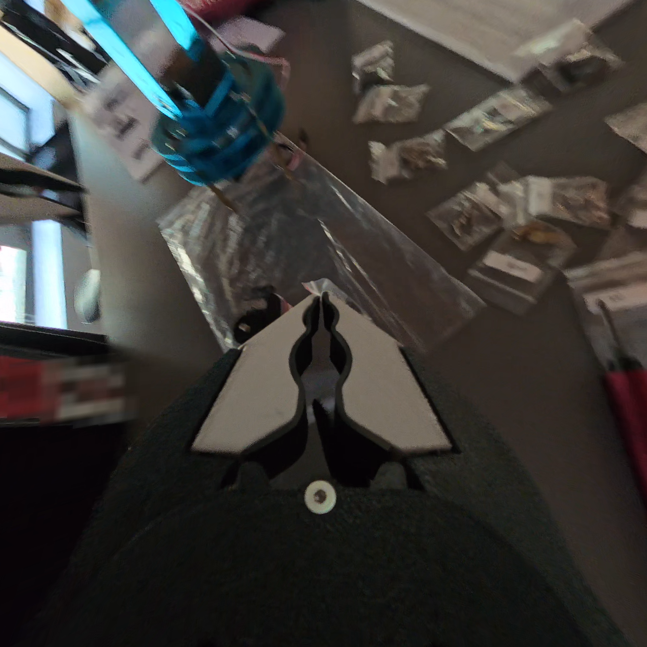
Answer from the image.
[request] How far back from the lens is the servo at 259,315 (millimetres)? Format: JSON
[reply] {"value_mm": 183}
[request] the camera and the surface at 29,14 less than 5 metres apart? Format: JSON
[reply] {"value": true}
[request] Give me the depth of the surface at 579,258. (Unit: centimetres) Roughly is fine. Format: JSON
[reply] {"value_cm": 16}
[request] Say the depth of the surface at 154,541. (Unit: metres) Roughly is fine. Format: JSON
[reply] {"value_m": 0.05}
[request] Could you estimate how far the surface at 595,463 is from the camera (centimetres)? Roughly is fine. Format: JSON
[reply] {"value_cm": 13}
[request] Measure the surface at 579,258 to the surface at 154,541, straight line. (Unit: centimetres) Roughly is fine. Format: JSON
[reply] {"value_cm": 23}
